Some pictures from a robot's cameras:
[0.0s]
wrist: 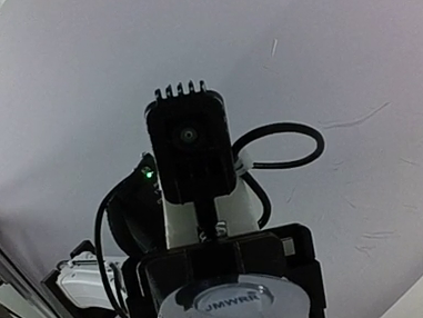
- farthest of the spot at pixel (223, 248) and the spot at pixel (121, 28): spot at pixel (121, 28)
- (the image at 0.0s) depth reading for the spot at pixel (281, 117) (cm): 61.5
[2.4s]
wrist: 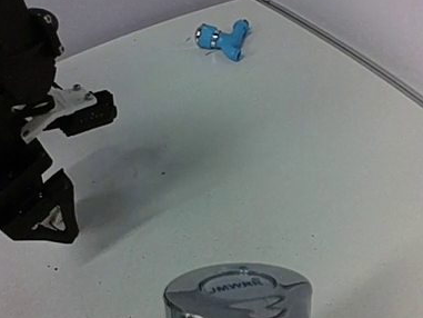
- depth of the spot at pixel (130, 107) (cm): 52.9
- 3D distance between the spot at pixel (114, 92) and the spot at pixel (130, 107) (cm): 4.7
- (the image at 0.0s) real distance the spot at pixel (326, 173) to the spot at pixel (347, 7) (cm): 28.1
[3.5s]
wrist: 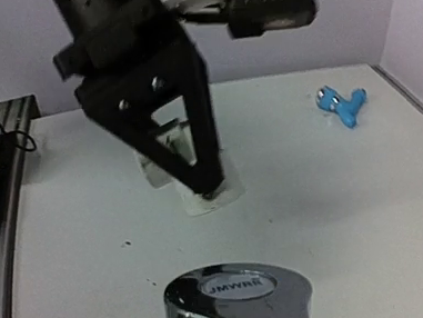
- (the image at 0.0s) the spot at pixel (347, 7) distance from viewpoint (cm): 57.6
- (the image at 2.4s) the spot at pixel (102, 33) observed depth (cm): 66.5
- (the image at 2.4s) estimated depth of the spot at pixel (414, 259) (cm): 34.7
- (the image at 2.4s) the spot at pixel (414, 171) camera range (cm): 42.6
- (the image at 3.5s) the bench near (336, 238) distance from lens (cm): 44.5
